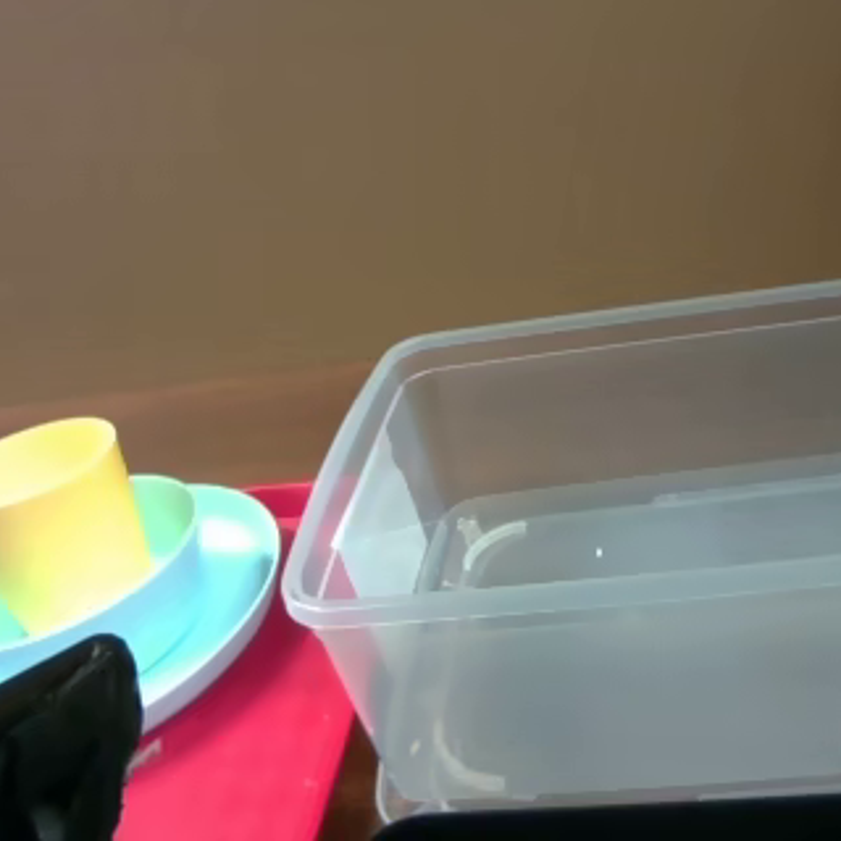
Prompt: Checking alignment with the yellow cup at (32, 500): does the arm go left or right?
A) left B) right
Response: A

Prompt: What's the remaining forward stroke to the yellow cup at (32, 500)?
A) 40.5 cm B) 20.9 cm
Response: B

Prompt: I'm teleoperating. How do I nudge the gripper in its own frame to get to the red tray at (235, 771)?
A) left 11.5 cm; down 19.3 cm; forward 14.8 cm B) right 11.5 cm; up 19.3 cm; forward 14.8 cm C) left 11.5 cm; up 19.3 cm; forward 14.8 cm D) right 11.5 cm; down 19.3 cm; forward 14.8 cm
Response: A

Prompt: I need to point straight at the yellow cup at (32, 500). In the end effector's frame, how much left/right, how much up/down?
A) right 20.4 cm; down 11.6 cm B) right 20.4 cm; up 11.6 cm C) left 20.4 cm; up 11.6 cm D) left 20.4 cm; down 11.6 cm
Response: D

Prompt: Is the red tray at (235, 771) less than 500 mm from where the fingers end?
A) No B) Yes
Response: B

